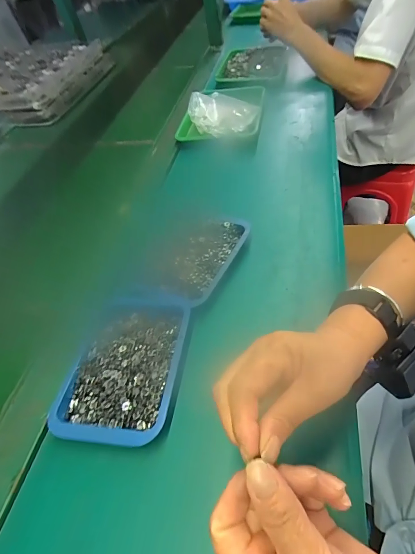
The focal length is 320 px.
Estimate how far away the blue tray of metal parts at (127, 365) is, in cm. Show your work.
Opposite edges: (133, 300), (102, 444)
Real span ≈ 16.0 cm
Apparent span = √((133 − 102)² + (444 − 300)²) = 147 px
Depth = focal length × real span / apparent span = 320 × 16.0 / 147 = 34.8 cm
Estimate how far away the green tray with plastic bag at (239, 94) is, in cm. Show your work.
Opposite edges: (183, 116), (261, 113)
Real span ≈ 16.3 cm
Apparent span = √((261 − 183)² + (116 − 113)²) = 78 px
Depth = focal length × real span / apparent span = 320 × 16.3 / 78 = 66.9 cm
